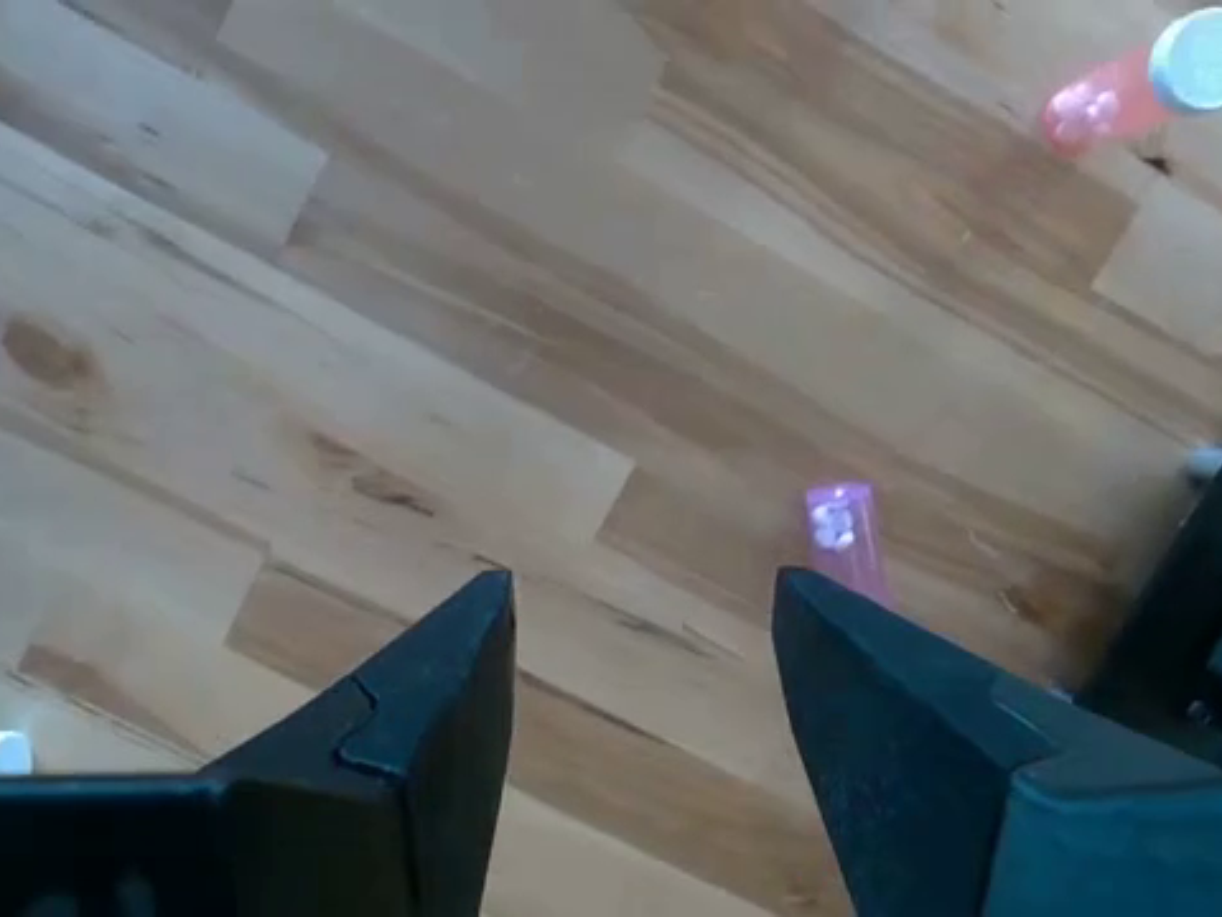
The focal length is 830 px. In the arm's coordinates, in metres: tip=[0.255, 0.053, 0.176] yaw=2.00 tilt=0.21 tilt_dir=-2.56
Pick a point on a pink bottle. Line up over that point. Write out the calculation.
Pink bottle: pixel (1187, 75)
Going straight down, the gripper lands at: (626, 433)
Error right in the image ≈ 0.151 m
Error up in the image ≈ 0.107 m
Image right, in the arm's axes = (cos(yaw), sin(yaw)) = (cos(2.00), sin(2.00)) = (-0.416, 0.909)
Image up, in the arm's axes = (-sin(yaw), cos(yaw)) = (-0.909, -0.416)
Move = error right × image right + error up × image up = 0.151 × (-0.416, 0.909) + 0.107 × (-0.909, -0.416) = (-0.160, 0.093) m
New position = tip + move = (0.255, 0.053) + (-0.160, 0.093) = (0.095, 0.146) m
Length of the move = √((-0.160)² + 0.093²) = 0.185 m
Lined up before moving (within 0.02 m)? 0.185 ≥ 0.02, so no
